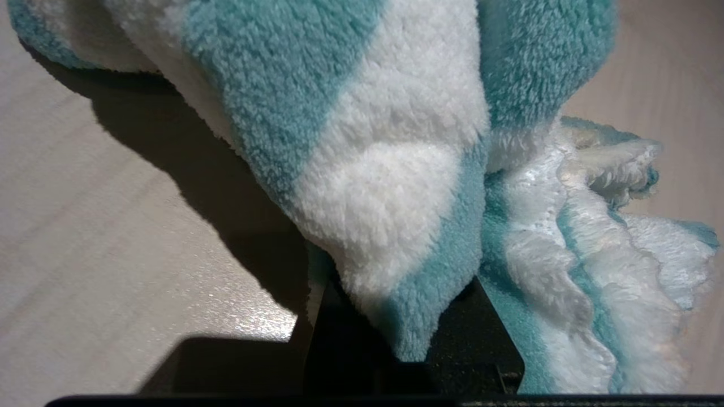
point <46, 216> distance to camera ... 10.5 centimetres.
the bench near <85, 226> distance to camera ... 10.6 centimetres.
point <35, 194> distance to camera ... 10.5 centimetres.
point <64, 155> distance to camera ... 11.0 centimetres.
